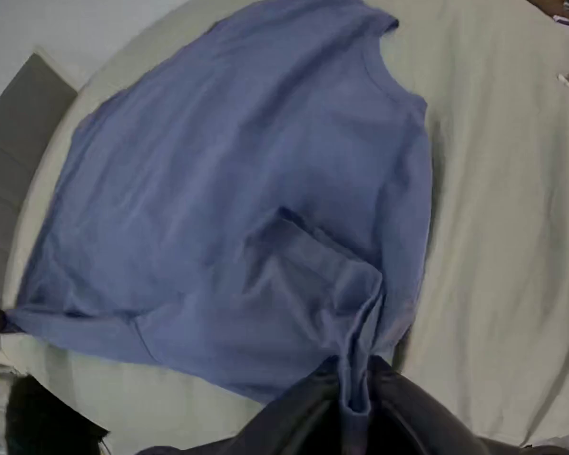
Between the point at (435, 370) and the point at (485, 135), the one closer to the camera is the point at (435, 370).
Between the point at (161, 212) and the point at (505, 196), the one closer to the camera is the point at (505, 196).
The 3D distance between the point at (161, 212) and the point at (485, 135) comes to 266 millimeters.
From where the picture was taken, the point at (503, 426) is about 82 millimeters away.
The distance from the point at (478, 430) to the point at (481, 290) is 81 millimeters.
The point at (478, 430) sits 88 millimeters from the camera.
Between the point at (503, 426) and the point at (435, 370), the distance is 55 millimeters.
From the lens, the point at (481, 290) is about 117 millimeters away.
